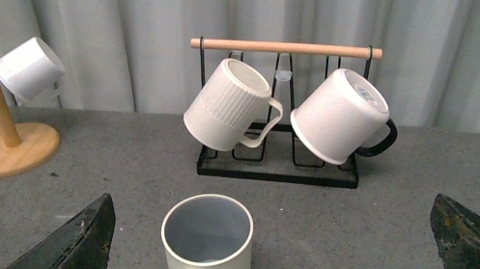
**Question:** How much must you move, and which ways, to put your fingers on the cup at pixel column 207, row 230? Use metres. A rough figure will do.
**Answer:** left: 0.04 / down: 0.23 / forward: 0.21

